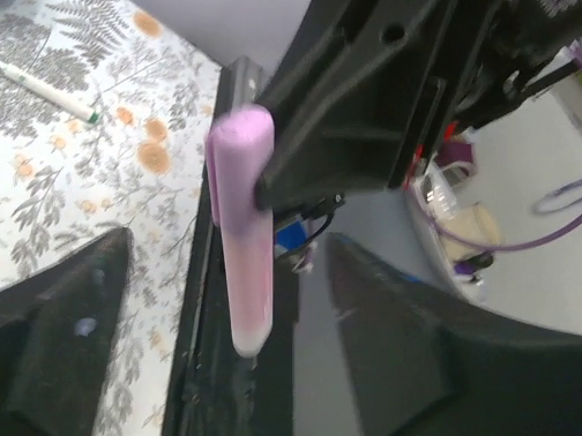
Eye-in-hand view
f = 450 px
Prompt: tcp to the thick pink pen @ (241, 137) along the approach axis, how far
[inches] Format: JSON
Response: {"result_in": 0.7}

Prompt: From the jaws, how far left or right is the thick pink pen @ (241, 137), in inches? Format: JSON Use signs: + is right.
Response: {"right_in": 0.2}

